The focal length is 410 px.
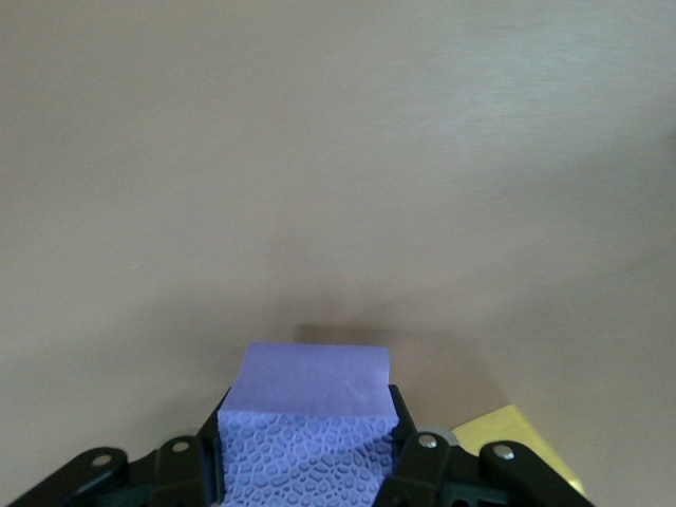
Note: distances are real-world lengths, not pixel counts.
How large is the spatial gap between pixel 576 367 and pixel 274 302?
15.4 cm

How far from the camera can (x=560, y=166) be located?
0.194 m

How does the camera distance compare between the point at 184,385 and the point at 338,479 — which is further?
the point at 184,385

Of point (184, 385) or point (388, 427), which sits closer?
point (388, 427)

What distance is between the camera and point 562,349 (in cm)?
20.2

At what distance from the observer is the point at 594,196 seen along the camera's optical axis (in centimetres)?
19.5

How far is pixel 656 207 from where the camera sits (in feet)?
0.636

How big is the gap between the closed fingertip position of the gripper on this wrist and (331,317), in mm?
50

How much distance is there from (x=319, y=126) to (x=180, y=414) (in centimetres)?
16.1

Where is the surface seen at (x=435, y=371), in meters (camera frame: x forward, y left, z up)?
(0.205, -0.048, -0.058)

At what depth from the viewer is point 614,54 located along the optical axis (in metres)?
0.188

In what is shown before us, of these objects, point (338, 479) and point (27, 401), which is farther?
point (27, 401)

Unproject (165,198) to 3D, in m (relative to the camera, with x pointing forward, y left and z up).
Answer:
(0.201, 0.087, 0.028)

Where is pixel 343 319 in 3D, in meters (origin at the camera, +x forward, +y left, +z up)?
(0.204, -0.002, -0.032)

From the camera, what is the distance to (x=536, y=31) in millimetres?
189

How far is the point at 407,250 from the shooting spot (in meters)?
0.200

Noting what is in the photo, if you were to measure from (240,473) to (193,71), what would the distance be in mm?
176

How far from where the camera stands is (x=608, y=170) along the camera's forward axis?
193 millimetres

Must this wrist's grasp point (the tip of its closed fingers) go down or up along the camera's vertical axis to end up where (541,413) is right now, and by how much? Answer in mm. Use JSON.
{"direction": "down", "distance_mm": 21}

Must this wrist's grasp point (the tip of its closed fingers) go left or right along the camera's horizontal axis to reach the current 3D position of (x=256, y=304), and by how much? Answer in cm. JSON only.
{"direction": "left", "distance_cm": 3.1}

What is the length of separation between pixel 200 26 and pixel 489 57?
0.138 metres

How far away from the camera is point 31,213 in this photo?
203 mm

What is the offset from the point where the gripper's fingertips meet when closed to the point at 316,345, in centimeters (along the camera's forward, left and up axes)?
(0.8, -0.1, 2.2)

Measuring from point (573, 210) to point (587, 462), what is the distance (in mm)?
129

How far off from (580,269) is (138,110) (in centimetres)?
22.9
